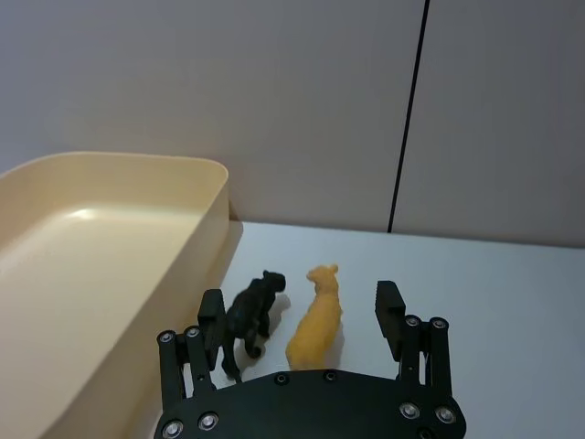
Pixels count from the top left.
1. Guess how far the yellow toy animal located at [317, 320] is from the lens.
approx. 10.4 in
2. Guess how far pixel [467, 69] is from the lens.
approx. 14.1 in
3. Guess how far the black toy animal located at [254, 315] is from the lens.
approx. 11.5 in
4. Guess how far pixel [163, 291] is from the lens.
approx. 10.3 in
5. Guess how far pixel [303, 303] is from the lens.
approx. 14.1 in
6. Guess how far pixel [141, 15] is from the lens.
approx. 14.2 in
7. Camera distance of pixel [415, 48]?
approx. 13.9 in
